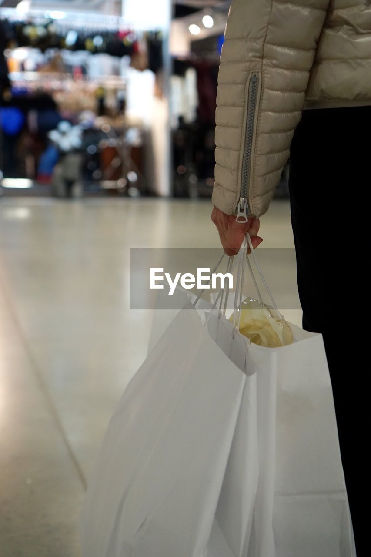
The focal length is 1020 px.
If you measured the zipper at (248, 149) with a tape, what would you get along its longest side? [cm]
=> 23.0 centimeters
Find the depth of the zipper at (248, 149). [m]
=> 1.573 meters
